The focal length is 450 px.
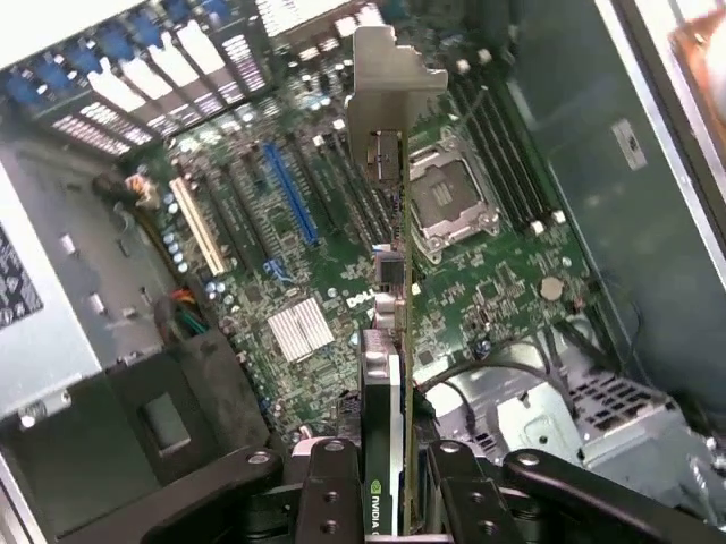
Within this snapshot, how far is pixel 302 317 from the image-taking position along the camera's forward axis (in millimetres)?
376

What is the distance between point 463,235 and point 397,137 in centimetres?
25.0

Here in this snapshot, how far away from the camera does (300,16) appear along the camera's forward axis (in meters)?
0.33

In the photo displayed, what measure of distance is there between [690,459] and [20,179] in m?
0.43

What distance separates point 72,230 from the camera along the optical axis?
27.1 centimetres

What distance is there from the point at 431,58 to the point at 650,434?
33.8 cm

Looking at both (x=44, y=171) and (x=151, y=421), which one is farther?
(x=44, y=171)

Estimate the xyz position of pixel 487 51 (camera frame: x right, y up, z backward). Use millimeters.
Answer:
(103, 186, -365)

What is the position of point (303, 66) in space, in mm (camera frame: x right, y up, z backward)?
(-50, 179, -377)

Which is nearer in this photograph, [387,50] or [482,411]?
[387,50]

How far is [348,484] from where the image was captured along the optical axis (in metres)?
0.09

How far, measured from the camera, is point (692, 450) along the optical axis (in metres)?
0.27

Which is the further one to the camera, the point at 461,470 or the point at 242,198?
the point at 242,198

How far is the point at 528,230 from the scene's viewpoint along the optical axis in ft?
1.21

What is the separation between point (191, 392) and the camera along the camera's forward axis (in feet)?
0.88

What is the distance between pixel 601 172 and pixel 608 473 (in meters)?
0.21

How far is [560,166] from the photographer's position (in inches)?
14.23

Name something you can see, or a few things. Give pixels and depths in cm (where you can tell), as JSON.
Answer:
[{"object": "motherboard", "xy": [499, 283], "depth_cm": 38.6}, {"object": "gpu", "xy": [393, 295]}]
